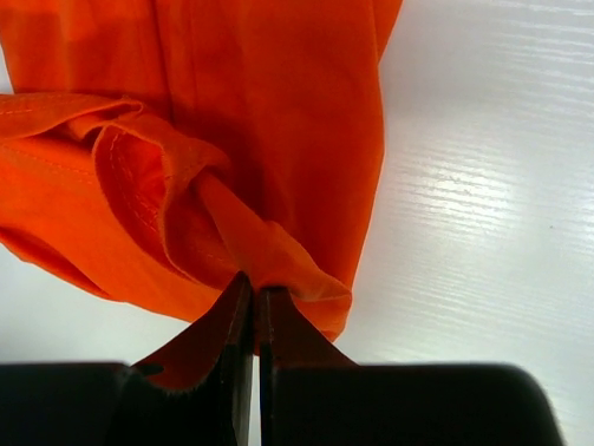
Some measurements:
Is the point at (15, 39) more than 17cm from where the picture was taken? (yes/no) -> Yes.
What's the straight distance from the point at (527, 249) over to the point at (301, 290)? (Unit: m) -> Just about 0.108m.
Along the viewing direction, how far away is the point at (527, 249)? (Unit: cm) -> The camera is 19.7cm from the point at (527, 249).
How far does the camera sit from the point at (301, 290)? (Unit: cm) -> Approximately 14.5cm.
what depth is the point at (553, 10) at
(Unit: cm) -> 15.3cm from the camera.
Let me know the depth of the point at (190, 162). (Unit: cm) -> It's 17.3cm away.
